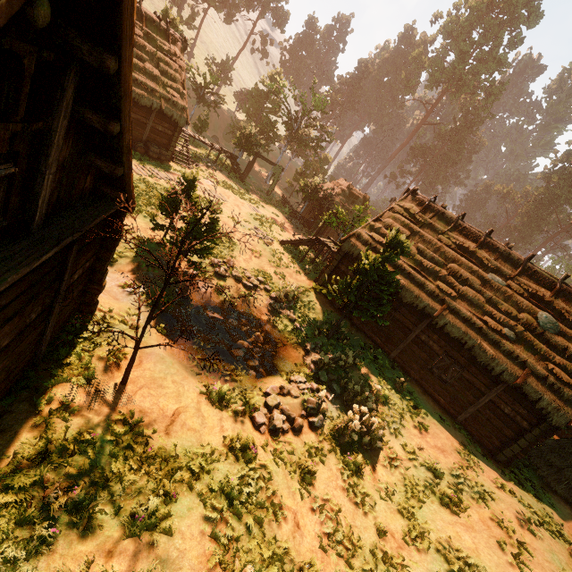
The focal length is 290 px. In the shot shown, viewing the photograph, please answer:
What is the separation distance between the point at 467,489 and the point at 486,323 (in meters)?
7.02

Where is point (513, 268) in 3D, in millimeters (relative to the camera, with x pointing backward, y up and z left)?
(-14906, 908, -11855)

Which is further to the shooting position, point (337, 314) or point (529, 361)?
point (337, 314)

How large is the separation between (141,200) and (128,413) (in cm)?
1166

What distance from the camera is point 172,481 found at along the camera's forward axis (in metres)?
6.11

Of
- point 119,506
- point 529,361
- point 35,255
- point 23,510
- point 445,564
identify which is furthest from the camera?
point 529,361

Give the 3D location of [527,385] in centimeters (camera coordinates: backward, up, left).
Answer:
(-1182, -412, -999)

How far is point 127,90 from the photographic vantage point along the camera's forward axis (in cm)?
395

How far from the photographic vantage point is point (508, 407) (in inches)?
492

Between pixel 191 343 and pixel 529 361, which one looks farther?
pixel 529 361

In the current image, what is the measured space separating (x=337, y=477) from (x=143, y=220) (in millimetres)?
13310

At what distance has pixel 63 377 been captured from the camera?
253 inches

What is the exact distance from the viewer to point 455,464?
10531 millimetres

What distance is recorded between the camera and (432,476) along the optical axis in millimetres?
9609

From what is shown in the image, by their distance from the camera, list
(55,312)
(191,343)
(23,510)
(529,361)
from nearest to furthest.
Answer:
(23,510) → (55,312) → (191,343) → (529,361)

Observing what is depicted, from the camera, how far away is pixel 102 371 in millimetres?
7316

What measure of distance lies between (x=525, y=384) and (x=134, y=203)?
15826mm

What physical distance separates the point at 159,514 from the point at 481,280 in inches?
631

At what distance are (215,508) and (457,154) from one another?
225 feet

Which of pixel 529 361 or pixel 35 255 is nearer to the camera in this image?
pixel 35 255

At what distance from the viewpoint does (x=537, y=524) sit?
8.88 metres

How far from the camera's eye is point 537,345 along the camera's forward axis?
12562 millimetres

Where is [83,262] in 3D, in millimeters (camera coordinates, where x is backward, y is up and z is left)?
(-6520, 540, 4615)
